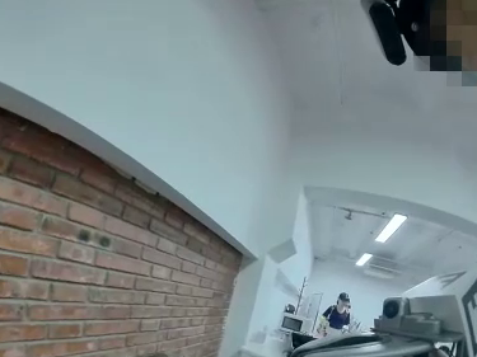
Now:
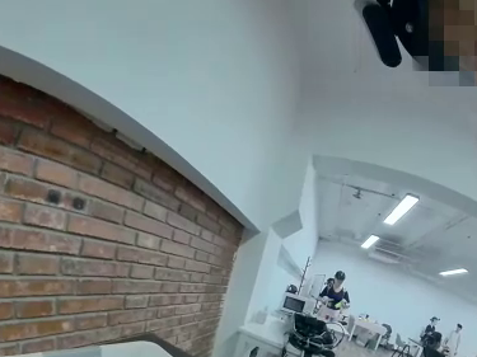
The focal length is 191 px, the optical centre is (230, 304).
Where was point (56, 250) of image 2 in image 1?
[85, 281]
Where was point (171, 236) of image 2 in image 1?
[180, 267]
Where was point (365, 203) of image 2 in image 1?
[357, 224]
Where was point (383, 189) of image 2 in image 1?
[373, 210]
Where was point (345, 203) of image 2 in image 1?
[337, 225]
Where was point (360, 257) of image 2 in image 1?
[355, 274]
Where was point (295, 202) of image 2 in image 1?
[289, 231]
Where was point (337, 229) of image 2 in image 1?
[332, 248]
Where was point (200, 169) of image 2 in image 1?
[205, 210]
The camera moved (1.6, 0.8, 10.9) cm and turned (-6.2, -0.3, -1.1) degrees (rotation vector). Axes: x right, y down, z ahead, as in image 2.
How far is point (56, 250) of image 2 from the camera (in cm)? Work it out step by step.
Match in image 1: (85, 281)
Lens distortion: too large to triangulate
Depth by eye ~ 40.3 cm
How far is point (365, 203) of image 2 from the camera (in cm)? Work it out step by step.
Match in image 1: (357, 224)
Lens distortion: too large to triangulate
Depth by eye ~ 306.5 cm
